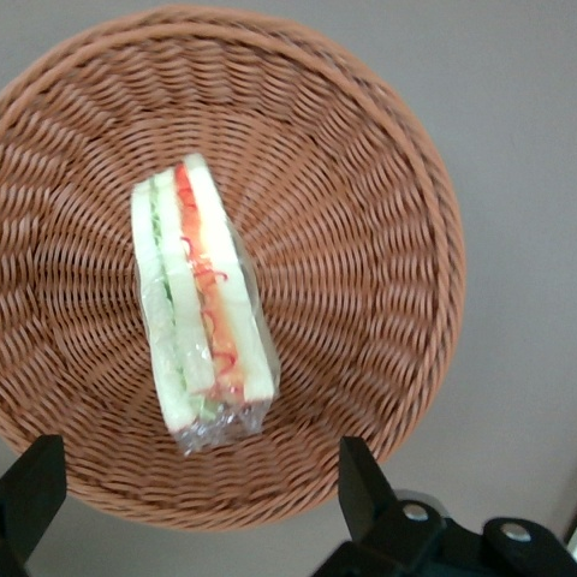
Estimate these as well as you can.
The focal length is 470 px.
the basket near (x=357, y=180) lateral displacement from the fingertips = 8.4 centimeters right
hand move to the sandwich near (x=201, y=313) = 0.5 centimeters left; 3.6 centimeters up; 5.0 centimeters forward
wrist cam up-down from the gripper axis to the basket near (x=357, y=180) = 10.0 centimeters up
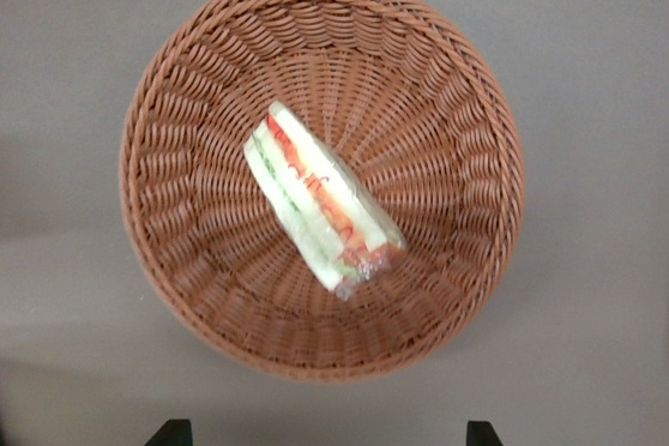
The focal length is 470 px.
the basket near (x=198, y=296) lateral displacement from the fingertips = 12.3 centimeters left
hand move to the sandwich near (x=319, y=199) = 1.7 centimeters left; 7.9 centimeters up; 14.2 centimeters forward
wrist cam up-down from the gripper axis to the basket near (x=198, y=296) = 0.2 centimeters up
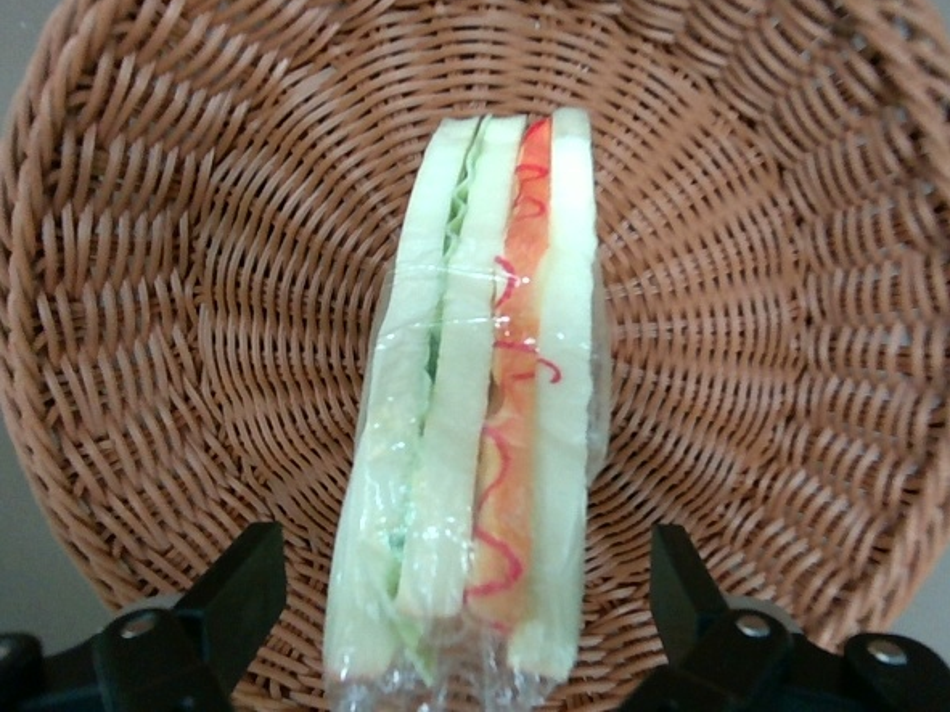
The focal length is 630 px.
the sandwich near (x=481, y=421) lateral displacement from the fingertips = 0.4 centimeters right
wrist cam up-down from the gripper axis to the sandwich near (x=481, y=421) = 3.9 centimeters up
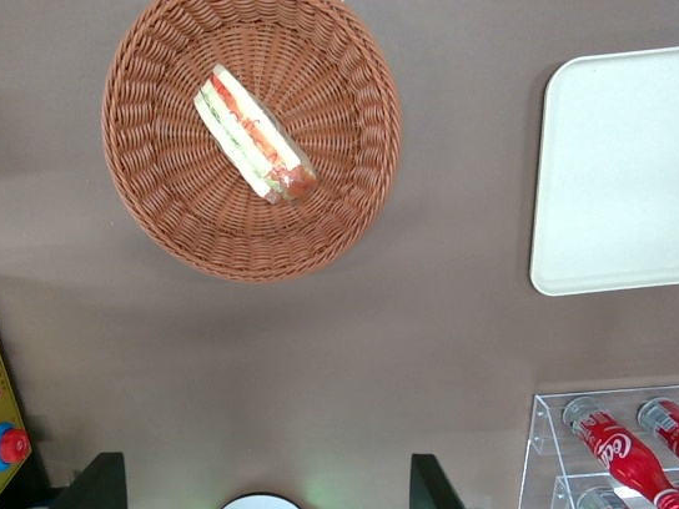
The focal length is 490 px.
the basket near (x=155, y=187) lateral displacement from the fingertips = 15.0 centimeters left
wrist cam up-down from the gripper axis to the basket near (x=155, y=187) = 11.8 centimeters up
